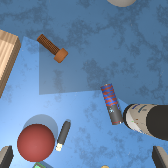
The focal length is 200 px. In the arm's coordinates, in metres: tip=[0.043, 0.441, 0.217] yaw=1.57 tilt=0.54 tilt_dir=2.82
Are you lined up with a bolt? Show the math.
Bolt: at (52, 48)
Going straight down, the gripper lands at: (57, 119)
Gap right in the image: about -0.010 m
Gap up in the image: about 0.118 m
Image right, in the arm's axes = (cos(yaw), sin(yaw)) = (cos(1.57), sin(1.57)) = (0.001, 1.000)
Image up, in the arm's axes = (-sin(yaw), cos(yaw)) = (-1.000, 0.001)
Move = gap right * image right + gap up * image up = -0.010 * (0.001, 1.000) + 0.118 * (-1.000, 0.001) = (-0.118, -0.010) m
Target = tip + move = (0.043, 0.441) + (-0.118, -0.010) = (-0.075, 0.431) m
Distance to move = sqrt((-0.118)^2 + (-0.010)^2) = 0.118 m
Lined up (within 0.02 m)? 0.118 >= 0.02, so no
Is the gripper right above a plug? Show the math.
Plug: at (63, 135)
Going straight down, the gripper lands at: (57, 119)
Gap right in the image: about 0.009 m
Gap up in the image: about -0.026 m
Image right, in the arm's axes = (cos(yaw), sin(yaw)) = (cos(1.57), sin(1.57)) = (0.001, 1.000)
Image up, in the arm's axes = (-sin(yaw), cos(yaw)) = (-1.000, 0.001)
Move = gap right * image right + gap up * image up = 0.009 * (0.001, 1.000) + (-0.026) * (-1.000, 0.001) = (0.026, 0.009) m
Target = tip + move = (0.043, 0.441) + (0.026, 0.009) = (0.069, 0.450) m
Distance to move = sqrt(0.026^2 + 0.009^2) = 0.028 m
Lined up (within 0.02 m)? 0.028 >= 0.02, so no
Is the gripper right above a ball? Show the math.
Ball: at (35, 142)
Going straight down, the gripper lands at: (57, 119)
Gap right in the image: about -0.034 m
Gap up in the image: about -0.027 m
Image right, in the arm's axes = (cos(yaw), sin(yaw)) = (cos(1.57), sin(1.57)) = (0.001, 1.000)
Image up, in the arm's axes = (-sin(yaw), cos(yaw)) = (-1.000, 0.001)
Move = gap right * image right + gap up * image up = -0.034 * (0.001, 1.000) + (-0.027) * (-1.000, 0.001) = (0.027, -0.034) m
Target = tip + move = (0.043, 0.441) + (0.027, -0.034) = (0.070, 0.407) m
Distance to move = sqrt(0.027^2 + (-0.034)^2) = 0.043 m
Lined up (within 0.02 m)? 0.043 >= 0.02, so no
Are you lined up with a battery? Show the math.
Battery: at (112, 104)
Going straight down, the gripper lands at: (57, 119)
Gap right in the image: about 0.091 m
Gap up in the image: about 0.026 m
Image right, in the arm's axes = (cos(yaw), sin(yaw)) = (cos(1.57), sin(1.57)) = (0.001, 1.000)
Image up, in the arm's axes = (-sin(yaw), cos(yaw)) = (-1.000, 0.001)
Move = gap right * image right + gap up * image up = 0.091 * (0.001, 1.000) + 0.026 * (-1.000, 0.001) = (-0.026, 0.091) m
Target = tip + move = (0.043, 0.441) + (-0.026, 0.091) = (0.017, 0.532) m
Distance to move = sqrt((-0.026)^2 + 0.091^2) = 0.095 m
Lined up (within 0.02 m)? 0.095 >= 0.02, so no
